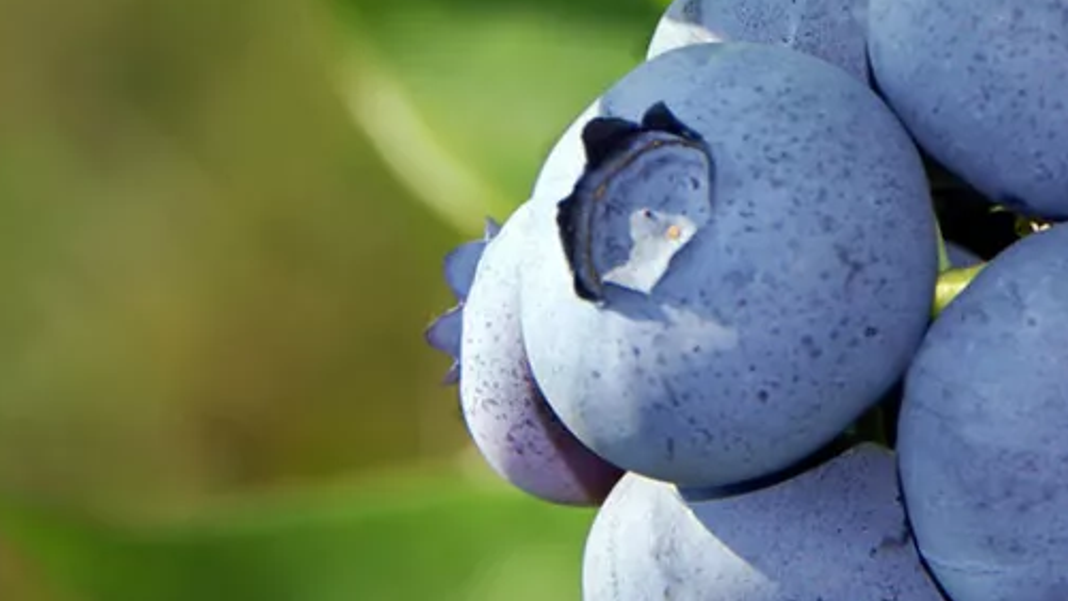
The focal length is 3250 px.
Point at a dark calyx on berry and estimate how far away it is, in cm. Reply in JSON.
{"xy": [634, 203], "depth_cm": 11.1}
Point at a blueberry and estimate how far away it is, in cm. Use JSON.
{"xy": [730, 265], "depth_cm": 10.9}
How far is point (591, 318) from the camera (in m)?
0.111
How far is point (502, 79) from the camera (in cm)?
18.0
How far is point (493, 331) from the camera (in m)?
0.123
